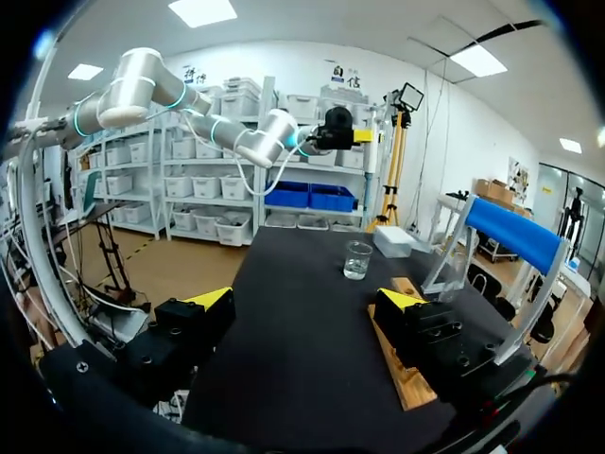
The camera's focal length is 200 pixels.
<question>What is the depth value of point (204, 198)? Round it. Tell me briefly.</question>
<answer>The distance from the camera to point (204, 198) is 1.9 m.</answer>
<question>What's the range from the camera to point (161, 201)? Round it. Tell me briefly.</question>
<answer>In camera coordinates, point (161, 201) has a depth of 2.1 m.</answer>
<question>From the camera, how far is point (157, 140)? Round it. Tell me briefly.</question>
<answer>The distance between the lens and point (157, 140) is 1.8 m.</answer>
